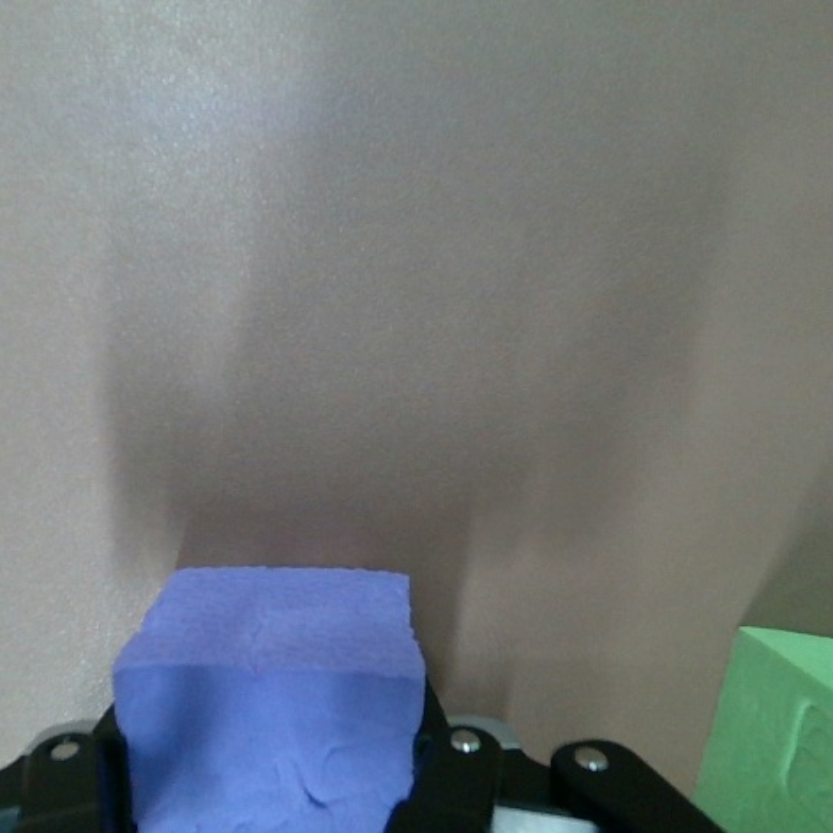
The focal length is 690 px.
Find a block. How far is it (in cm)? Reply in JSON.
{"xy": [267, 683], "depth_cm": 11.4}
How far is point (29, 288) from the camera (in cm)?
16.1
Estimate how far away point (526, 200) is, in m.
0.164
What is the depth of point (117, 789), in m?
0.120
